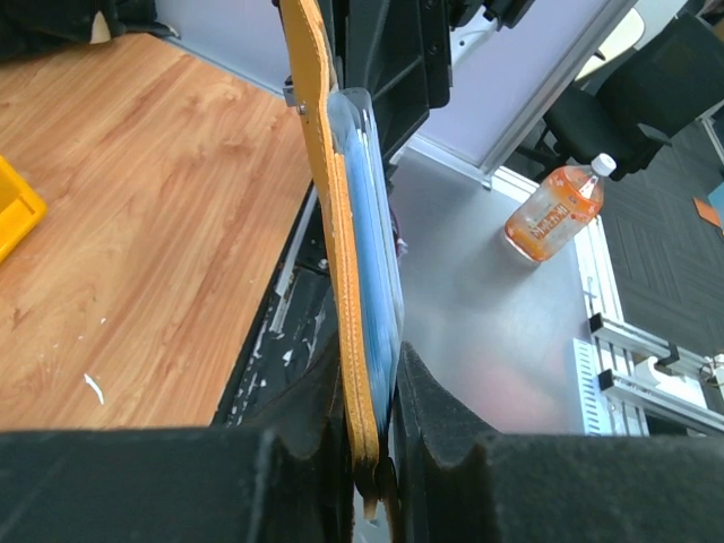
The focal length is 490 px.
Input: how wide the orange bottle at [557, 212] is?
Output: 9.3 centimetres
